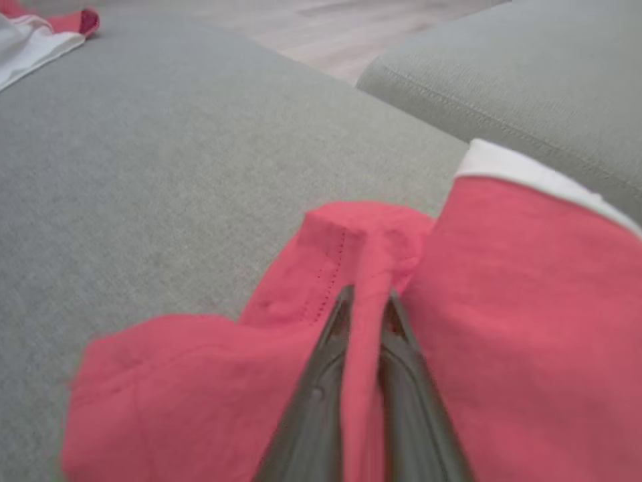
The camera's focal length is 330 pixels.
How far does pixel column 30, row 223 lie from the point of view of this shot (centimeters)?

About 16.9 centimeters from the camera.

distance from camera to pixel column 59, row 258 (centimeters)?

It's 15.5 centimeters away.

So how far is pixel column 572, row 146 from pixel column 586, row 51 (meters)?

I get 0.268 meters.

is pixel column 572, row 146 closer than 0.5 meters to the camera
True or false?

True.

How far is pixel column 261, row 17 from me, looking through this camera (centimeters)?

Around 153.8 centimeters.

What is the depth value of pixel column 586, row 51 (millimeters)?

I'd estimate 483 millimeters.

